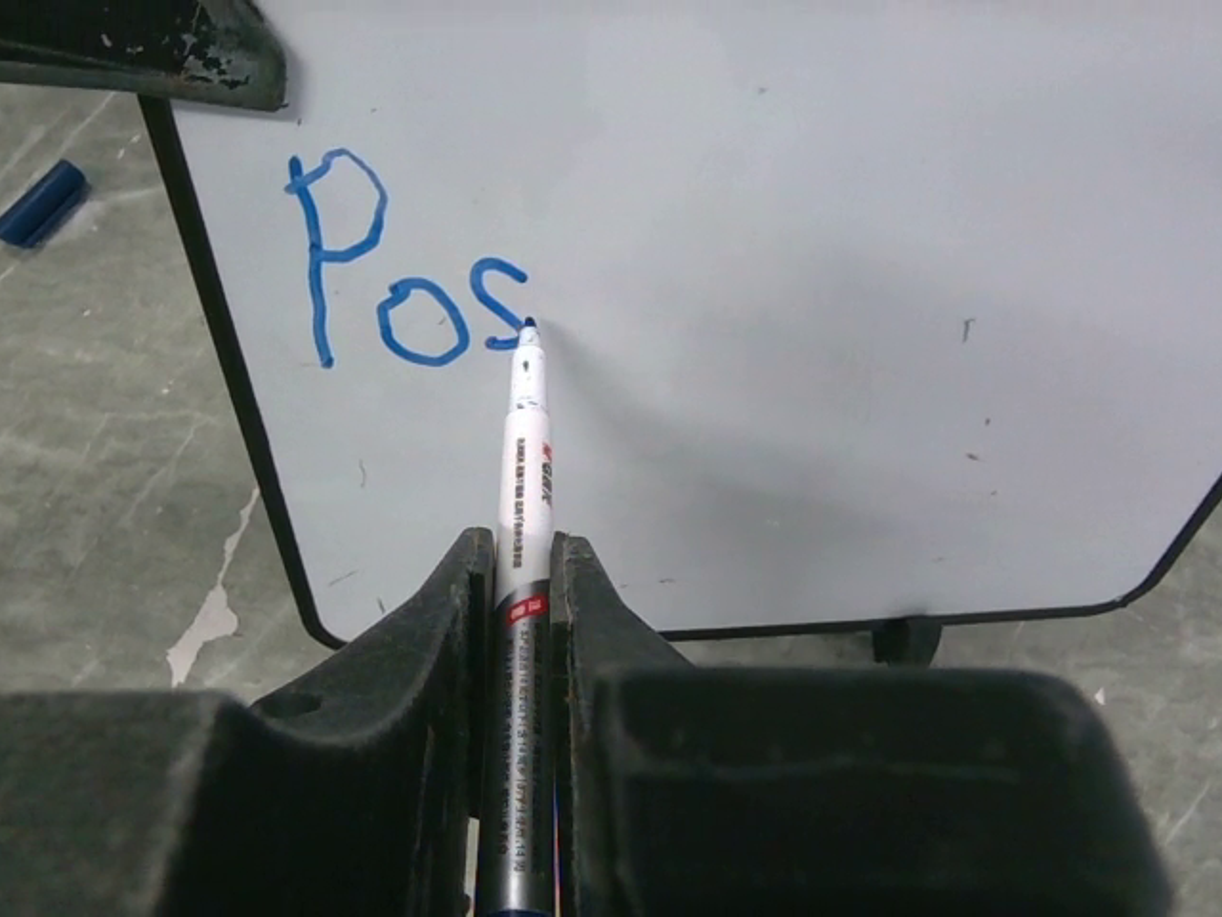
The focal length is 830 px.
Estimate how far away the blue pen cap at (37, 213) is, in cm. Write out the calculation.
Actual span: about 4.1 cm
Edge pixels: (6, 243), (81, 172)
Apparent span = sqrt((81 - 6)^2 + (243 - 172)^2) = 103 px
Depth = focal length * actual span / apparent span = 830 * 4.1 / 103 = 33.0 cm
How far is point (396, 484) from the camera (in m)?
0.24
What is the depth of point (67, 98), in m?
0.35
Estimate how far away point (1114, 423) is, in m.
0.24
